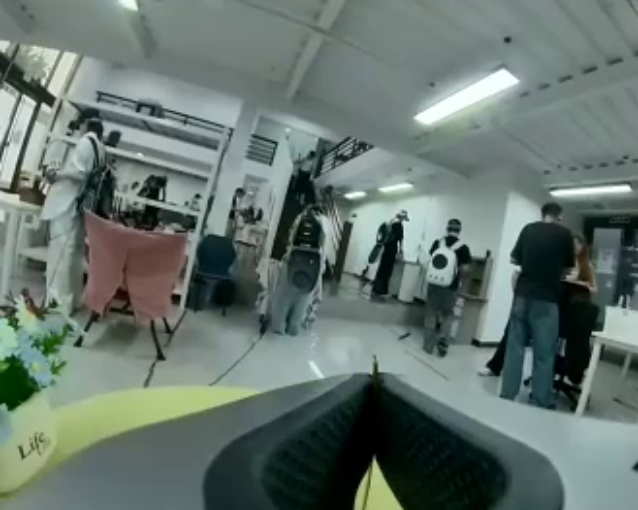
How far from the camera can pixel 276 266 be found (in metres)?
3.205

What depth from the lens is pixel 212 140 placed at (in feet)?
10.934

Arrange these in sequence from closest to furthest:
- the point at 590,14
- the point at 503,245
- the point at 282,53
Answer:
the point at 590,14
the point at 282,53
the point at 503,245

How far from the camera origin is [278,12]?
212.4 centimetres

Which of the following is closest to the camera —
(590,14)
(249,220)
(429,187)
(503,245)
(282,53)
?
(590,14)

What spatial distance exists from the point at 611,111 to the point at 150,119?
4944 mm

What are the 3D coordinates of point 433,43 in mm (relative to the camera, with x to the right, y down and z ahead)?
(978, -1926, 2139)

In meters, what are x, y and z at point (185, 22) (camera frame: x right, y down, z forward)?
(-1.572, -2.493, 2.617)

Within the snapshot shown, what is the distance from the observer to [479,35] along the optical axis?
1.836 meters

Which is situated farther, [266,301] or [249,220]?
[249,220]

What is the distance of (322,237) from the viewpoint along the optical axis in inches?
114.80

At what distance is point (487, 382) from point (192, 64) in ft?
16.875

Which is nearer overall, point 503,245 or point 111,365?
point 111,365

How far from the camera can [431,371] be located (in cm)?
273.8

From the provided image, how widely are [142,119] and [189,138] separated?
686 mm

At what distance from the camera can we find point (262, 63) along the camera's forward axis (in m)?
3.222

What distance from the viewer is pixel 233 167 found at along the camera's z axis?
3670mm

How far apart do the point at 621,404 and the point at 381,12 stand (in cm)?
453.7

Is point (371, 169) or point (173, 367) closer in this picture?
point (173, 367)

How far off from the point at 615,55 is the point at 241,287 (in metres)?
4.552

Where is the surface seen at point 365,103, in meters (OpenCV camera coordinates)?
(0.583, -2.049, 3.630)

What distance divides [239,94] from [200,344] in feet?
10.114

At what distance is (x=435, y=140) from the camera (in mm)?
3811
